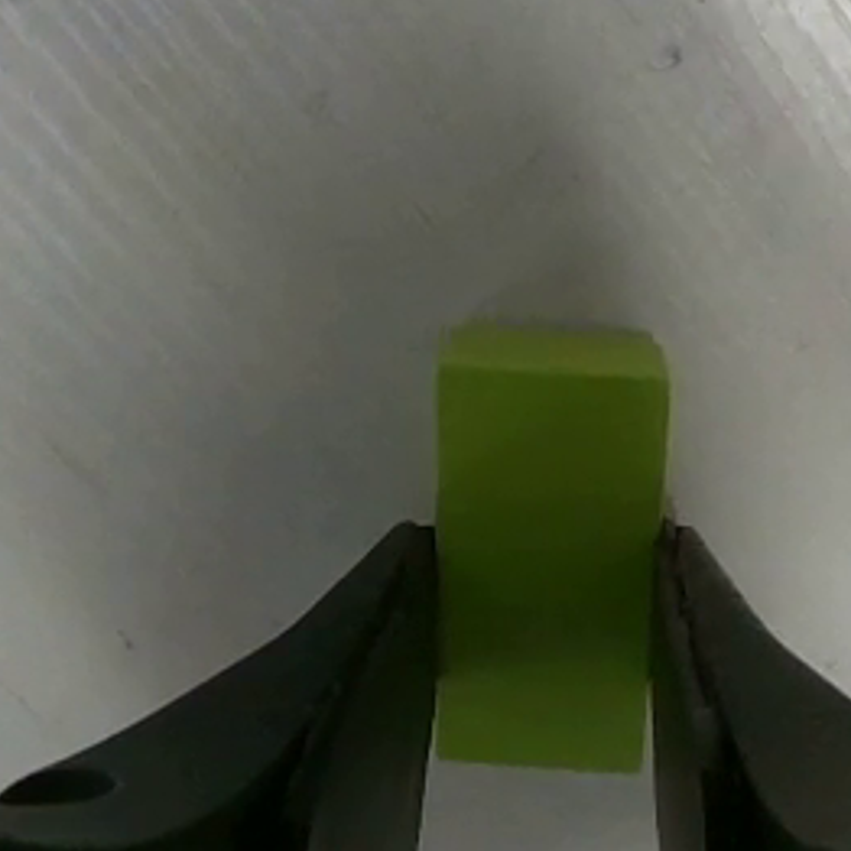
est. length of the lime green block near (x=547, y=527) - 5 centimeters
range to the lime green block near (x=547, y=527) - 14 centimeters
